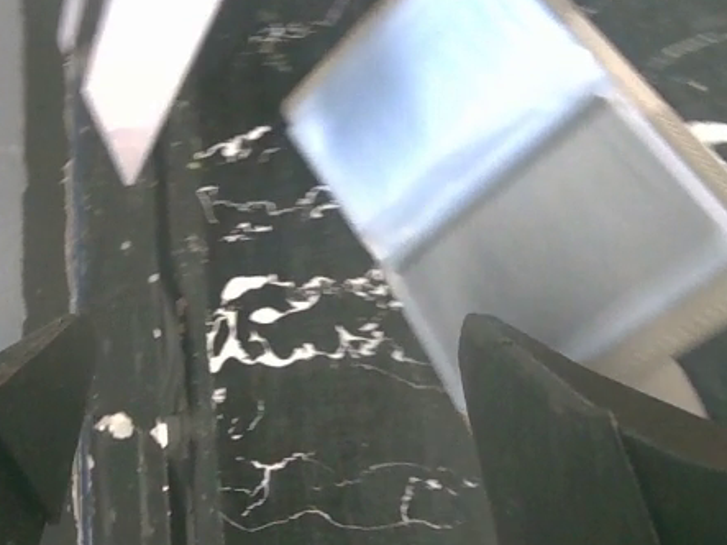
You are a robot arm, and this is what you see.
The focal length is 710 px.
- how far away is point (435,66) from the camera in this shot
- approx. 24.4cm
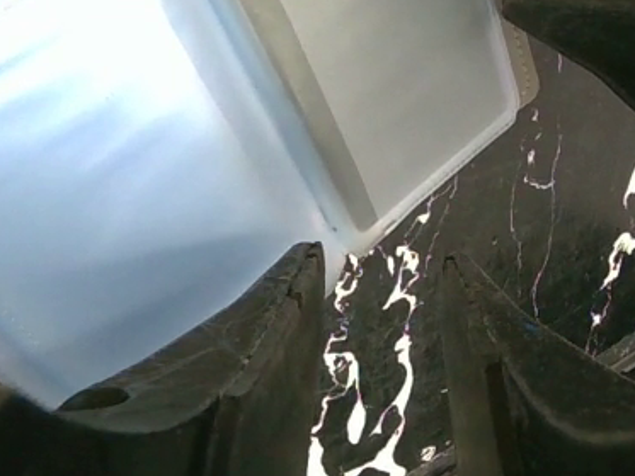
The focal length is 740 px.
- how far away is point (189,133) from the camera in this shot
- approx. 14.6cm
